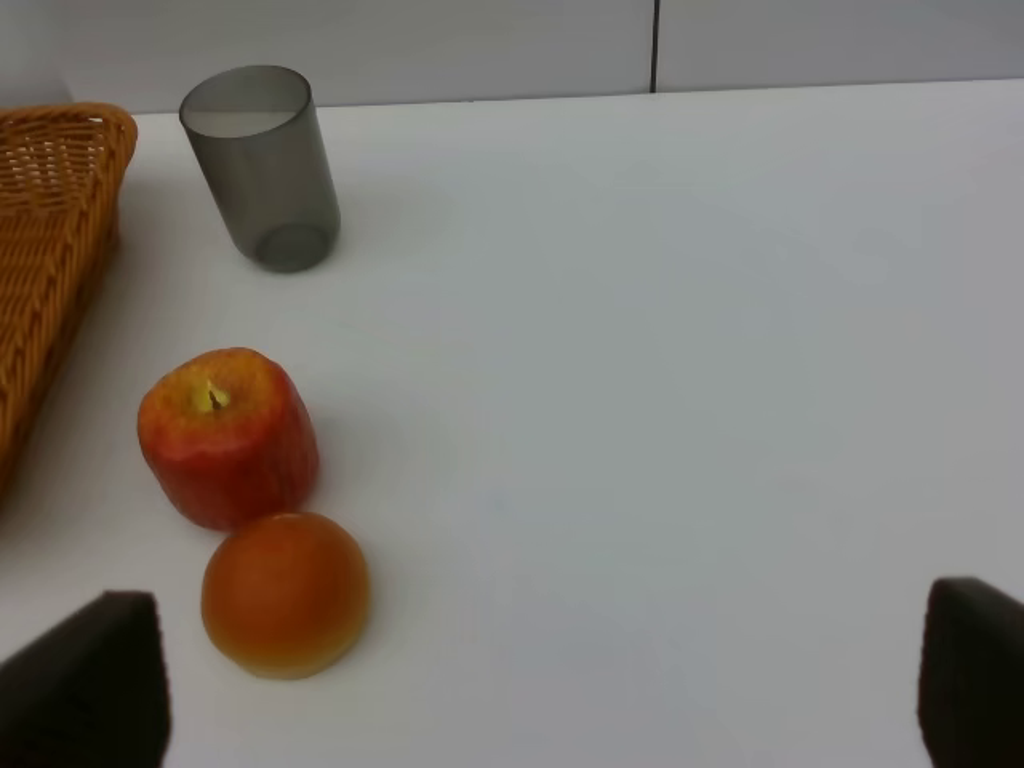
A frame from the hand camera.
Looking through the camera, how would the wicker basket at column 48, row 272 have to move, left/right, up/down and forward/back, to end up at the grey cup at column 260, row 165? Right by 9.4 cm, up by 5.8 cm, forward by 2.5 cm.
To place the grey cup at the orange peach-like fruit at column 285, row 594, would a person move it down or up in the picture? Down.
is the red apple left or right of the wicker basket at column 48, row 272 in this picture? Right.
Is the grey cup over 10 cm wide? Write 1 for yes and 0 for no. 0
For grasp planning: is the width of the orange peach-like fruit at column 285, row 594 less than 3.4 cm? Write 1 for yes and 0 for no. 0
